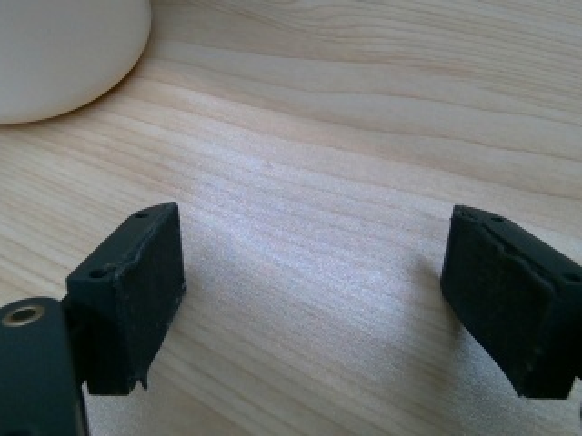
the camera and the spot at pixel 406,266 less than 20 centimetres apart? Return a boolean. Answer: true
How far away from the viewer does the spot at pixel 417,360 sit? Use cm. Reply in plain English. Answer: The depth is 9.8 centimetres.
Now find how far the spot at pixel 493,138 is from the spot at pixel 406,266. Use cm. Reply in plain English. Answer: Best guess: 5.7 centimetres.
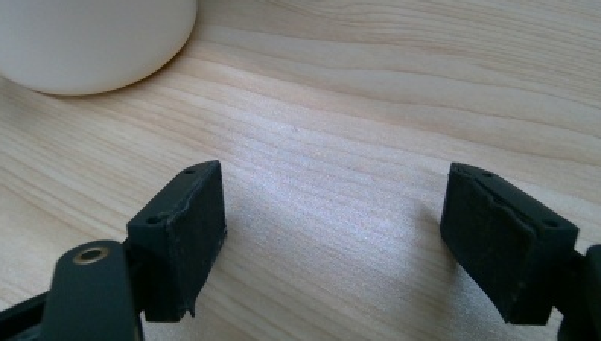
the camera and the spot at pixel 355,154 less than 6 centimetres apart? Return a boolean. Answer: false
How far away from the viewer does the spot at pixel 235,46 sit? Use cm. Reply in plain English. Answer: The depth is 14.5 centimetres.
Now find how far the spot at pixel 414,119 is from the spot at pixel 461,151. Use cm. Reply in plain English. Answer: Best guess: 2.1 centimetres.
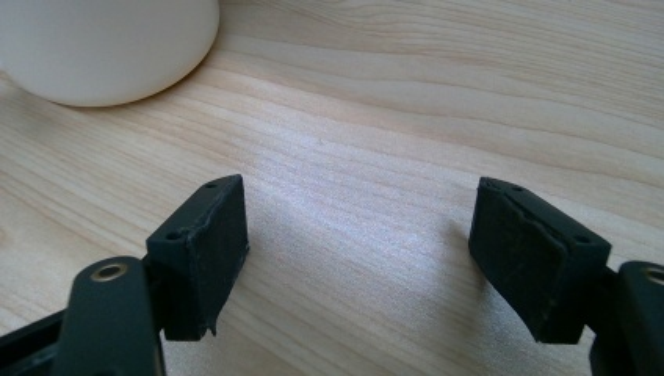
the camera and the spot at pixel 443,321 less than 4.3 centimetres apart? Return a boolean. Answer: false
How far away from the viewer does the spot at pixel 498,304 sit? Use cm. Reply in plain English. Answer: The depth is 9.8 centimetres.
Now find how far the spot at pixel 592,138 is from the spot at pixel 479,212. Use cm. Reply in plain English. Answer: Best guess: 7.3 centimetres.
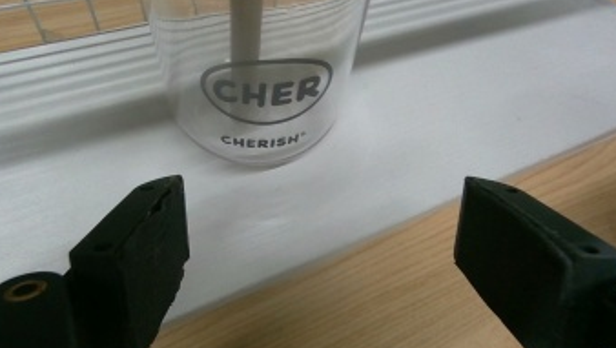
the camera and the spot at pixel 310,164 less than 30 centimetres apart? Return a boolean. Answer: true
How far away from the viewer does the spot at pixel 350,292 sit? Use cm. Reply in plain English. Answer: The depth is 15.6 centimetres.
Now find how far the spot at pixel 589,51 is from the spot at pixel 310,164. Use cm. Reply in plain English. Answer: Best guess: 19.1 centimetres.
